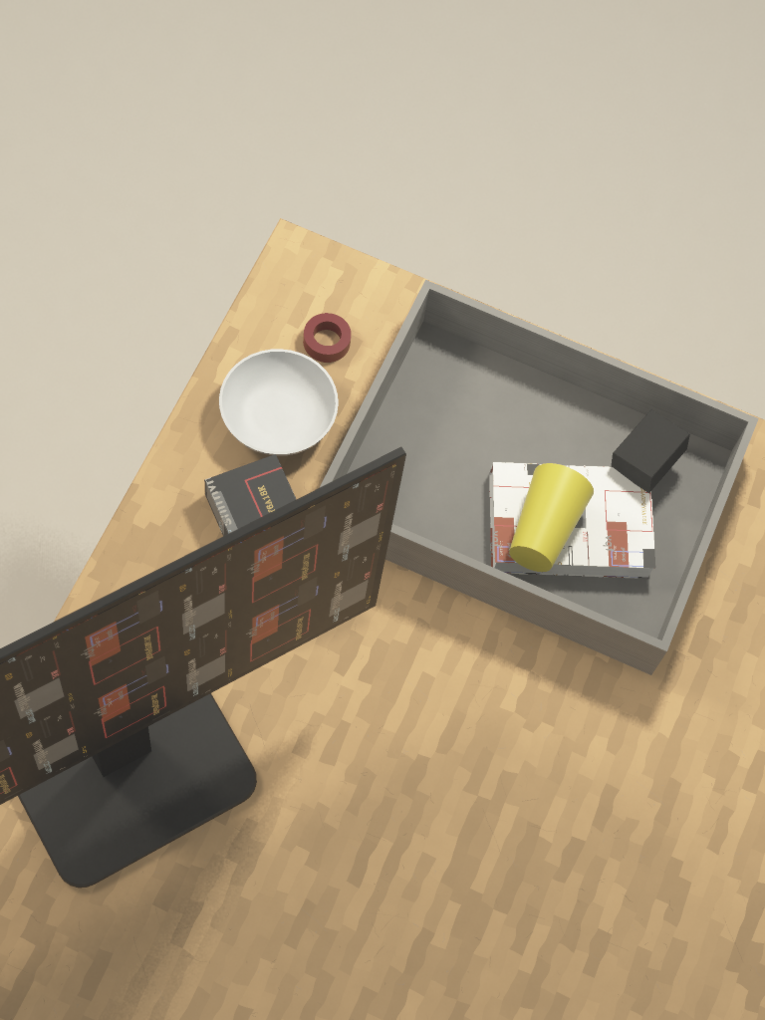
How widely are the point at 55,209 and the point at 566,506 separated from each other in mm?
1484

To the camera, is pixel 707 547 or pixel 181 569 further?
pixel 707 547

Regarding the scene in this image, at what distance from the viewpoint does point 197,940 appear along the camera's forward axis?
68.52 inches

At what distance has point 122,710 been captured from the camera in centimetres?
161.3

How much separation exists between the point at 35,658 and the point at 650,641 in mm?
702

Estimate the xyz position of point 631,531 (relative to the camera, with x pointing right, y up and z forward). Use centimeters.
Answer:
(27.0, -2.3, 192.4)

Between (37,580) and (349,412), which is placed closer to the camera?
(349,412)

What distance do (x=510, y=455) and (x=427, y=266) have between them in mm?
1120

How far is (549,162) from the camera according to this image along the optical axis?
124.15 inches

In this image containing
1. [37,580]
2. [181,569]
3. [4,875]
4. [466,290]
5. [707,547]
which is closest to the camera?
[181,569]

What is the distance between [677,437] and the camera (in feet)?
6.350

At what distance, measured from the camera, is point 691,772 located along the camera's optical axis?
6.074 feet

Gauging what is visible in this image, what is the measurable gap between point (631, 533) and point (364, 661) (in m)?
0.323

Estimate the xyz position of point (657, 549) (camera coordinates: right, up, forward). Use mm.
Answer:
(303, -43, 1951)

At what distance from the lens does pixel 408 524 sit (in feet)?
6.366

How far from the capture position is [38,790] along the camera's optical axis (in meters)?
1.780

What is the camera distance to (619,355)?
9.845 feet
